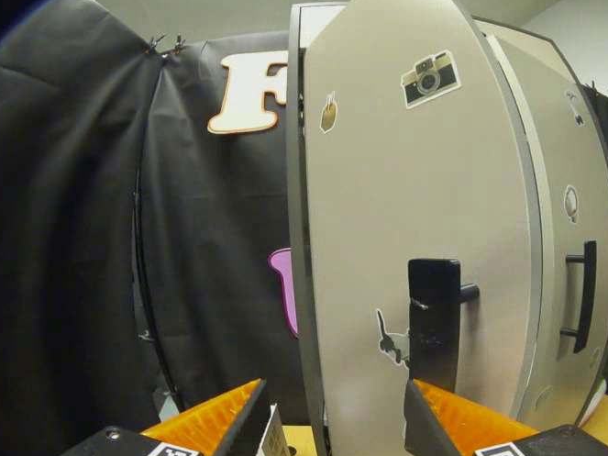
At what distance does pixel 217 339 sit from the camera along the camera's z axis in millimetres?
624

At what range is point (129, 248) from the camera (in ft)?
1.97

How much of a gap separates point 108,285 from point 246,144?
48.3cm

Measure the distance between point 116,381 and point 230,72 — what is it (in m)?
0.90

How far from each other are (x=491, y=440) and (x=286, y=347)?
598 millimetres

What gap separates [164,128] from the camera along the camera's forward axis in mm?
653

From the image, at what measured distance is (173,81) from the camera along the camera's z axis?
0.66m

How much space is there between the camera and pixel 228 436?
79 mm

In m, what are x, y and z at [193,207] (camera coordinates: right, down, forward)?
(-0.257, -0.057, 0.650)

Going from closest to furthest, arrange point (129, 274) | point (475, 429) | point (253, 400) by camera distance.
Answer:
point (475, 429), point (253, 400), point (129, 274)

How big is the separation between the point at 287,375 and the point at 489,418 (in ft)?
2.02

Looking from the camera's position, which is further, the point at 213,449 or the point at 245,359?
the point at 245,359

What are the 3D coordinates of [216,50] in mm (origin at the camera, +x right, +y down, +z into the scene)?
(-263, -577, 664)

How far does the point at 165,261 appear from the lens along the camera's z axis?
634 millimetres

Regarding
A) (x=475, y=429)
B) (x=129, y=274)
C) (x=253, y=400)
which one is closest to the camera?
(x=475, y=429)

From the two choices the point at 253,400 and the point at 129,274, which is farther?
the point at 129,274

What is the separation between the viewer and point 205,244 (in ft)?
2.11

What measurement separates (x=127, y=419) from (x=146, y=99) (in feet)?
3.05

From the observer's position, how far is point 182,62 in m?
0.67

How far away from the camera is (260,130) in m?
0.65

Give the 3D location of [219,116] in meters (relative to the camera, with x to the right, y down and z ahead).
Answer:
(-0.207, -0.306, 0.641)

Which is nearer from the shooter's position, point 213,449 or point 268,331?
point 213,449

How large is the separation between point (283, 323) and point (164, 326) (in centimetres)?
29.3
